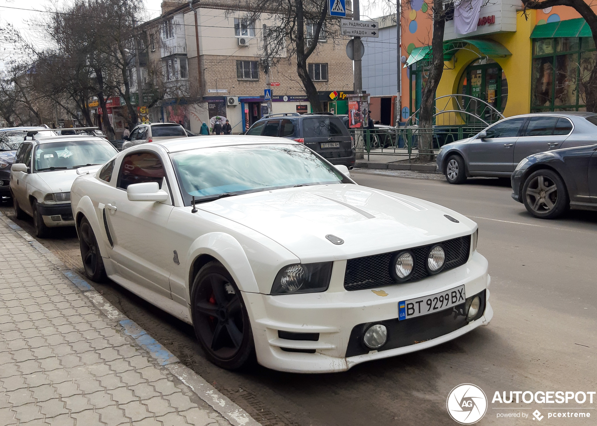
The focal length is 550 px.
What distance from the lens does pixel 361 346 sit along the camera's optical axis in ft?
10.4

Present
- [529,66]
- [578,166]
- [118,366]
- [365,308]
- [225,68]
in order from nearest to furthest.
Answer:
1. [365,308]
2. [118,366]
3. [578,166]
4. [529,66]
5. [225,68]

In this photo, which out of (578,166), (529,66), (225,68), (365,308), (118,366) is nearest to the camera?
(365,308)

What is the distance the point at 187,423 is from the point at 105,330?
1754 mm

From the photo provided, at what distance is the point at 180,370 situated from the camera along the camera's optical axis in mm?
3580

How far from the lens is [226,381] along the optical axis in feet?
11.6

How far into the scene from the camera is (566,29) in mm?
18156

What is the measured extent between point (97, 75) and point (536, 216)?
32046mm

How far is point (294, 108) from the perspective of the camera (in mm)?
49219

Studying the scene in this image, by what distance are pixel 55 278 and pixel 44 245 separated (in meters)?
2.40

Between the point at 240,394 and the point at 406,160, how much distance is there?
15.8m

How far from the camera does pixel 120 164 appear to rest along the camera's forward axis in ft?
17.7

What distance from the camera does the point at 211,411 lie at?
3055 millimetres

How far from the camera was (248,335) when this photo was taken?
331 centimetres

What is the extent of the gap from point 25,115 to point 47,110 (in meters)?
10.6

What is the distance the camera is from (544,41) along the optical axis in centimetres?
1925

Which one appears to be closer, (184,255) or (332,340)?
(332,340)

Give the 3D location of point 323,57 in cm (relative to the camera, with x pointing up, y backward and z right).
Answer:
(1412, -5019, 223)

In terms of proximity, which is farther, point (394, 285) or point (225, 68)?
point (225, 68)

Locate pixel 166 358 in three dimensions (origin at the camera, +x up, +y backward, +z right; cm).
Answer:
(-100, -381, -91)

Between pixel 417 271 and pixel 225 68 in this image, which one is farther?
pixel 225 68

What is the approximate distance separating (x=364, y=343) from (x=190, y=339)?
1686mm

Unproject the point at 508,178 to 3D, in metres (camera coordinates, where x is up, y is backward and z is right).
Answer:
(0.86, -13.72, 5.22)
